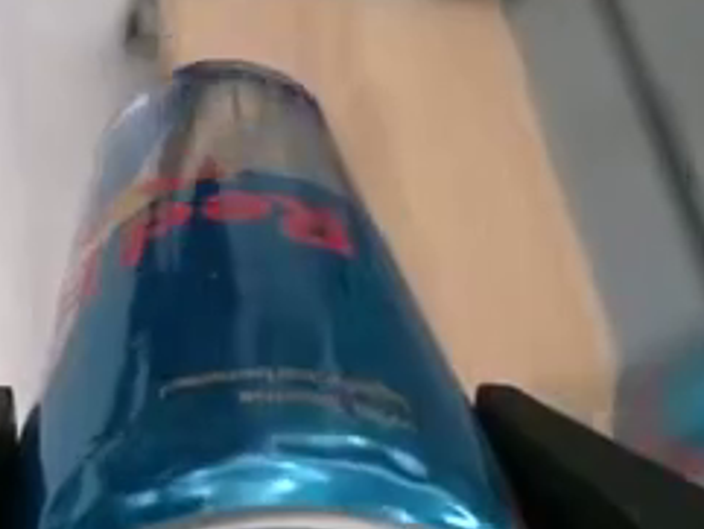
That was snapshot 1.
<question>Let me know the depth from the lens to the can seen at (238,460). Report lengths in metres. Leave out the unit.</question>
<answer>0.070</answer>
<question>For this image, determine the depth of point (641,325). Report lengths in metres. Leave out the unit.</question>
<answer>1.679</answer>
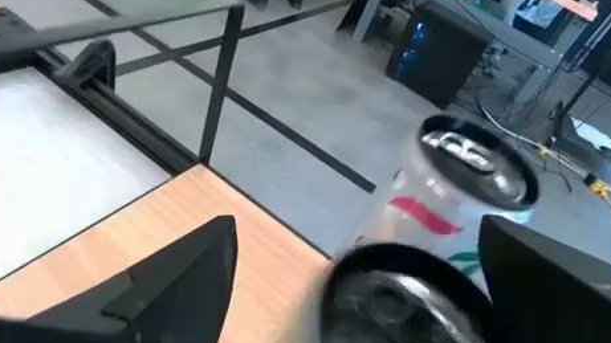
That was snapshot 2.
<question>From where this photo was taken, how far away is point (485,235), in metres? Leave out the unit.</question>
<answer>0.104</answer>
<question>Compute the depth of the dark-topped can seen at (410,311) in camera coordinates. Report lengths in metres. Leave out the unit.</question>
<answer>0.115</answer>
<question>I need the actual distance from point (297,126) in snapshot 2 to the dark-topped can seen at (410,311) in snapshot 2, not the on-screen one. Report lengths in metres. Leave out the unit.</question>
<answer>1.744</answer>
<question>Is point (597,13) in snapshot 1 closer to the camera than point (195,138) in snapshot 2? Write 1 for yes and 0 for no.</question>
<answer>0</answer>
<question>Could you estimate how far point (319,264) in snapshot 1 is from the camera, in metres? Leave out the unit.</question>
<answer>0.096</answer>
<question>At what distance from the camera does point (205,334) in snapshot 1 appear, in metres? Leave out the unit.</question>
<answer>0.083</answer>
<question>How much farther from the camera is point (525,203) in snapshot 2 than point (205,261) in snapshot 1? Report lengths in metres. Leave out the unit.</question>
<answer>0.067</answer>
